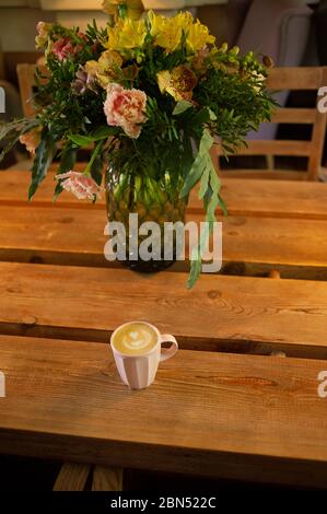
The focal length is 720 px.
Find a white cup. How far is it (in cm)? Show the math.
Location: (143, 362)
Opposite edges: (120, 377), (173, 336)
Apparent size = √((173 - 120)² + (377 - 336)²) = 67 px
Actual size ≈ 11.5 cm
Depth = focal length · actual size / apparent size = 720 · 11.5 / 67 = 123.6 cm
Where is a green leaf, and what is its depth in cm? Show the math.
Location: (41, 162)
Opposite edges: (30, 199), (49, 132)
Apparent size = √((49 - 30)² + (199 - 132)²) = 70 px
Actual size ≈ 13.2 cm
Depth = focal length · actual size / apparent size = 720 · 13.2 / 70 = 135.8 cm
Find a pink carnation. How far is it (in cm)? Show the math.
Location: (126, 108)
Opposite edges: (114, 84), (138, 136)
Apparent size = √((138 - 114)² + (136 - 84)²) = 57 px
Actual size ≈ 9.7 cm
Depth = focal length · actual size / apparent size = 720 · 9.7 / 57 = 122.5 cm
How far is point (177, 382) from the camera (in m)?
1.281
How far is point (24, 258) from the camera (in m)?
1.671
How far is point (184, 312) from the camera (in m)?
1.444
